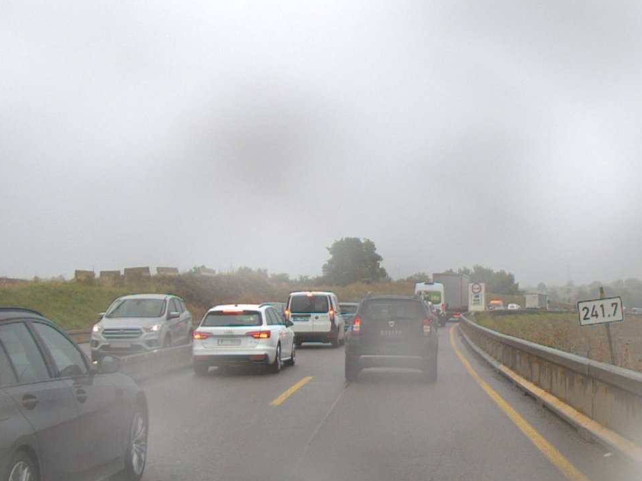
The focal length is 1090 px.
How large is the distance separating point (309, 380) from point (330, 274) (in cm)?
206

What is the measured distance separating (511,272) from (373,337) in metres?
6.39

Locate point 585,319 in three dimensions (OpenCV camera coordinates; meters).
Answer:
(3.45, 0.98, 13.97)

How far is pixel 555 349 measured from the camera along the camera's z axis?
14022 mm

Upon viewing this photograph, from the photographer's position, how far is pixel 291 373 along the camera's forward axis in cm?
2280

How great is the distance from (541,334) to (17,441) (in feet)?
32.0

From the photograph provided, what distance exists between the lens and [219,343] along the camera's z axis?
22069 mm

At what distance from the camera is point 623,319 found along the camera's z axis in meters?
13.9

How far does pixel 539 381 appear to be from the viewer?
1669 centimetres

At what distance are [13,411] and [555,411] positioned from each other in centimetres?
921

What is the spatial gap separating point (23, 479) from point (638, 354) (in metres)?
9.44

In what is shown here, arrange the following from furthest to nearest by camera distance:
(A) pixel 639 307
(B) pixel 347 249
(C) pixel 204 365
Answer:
(C) pixel 204 365
(B) pixel 347 249
(A) pixel 639 307

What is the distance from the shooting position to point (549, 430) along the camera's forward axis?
1388 centimetres

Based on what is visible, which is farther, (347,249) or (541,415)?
(347,249)

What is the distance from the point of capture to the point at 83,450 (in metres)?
7.45

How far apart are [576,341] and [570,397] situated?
0.69 metres

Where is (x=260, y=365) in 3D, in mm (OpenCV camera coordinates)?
(-1223, 2409, 22091)

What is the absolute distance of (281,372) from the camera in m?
22.1

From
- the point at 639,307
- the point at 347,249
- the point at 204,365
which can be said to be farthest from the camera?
the point at 204,365

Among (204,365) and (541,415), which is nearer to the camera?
(541,415)

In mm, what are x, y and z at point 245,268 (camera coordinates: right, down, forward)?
(-1510, 535, 22250)

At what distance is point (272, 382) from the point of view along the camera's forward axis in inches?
794
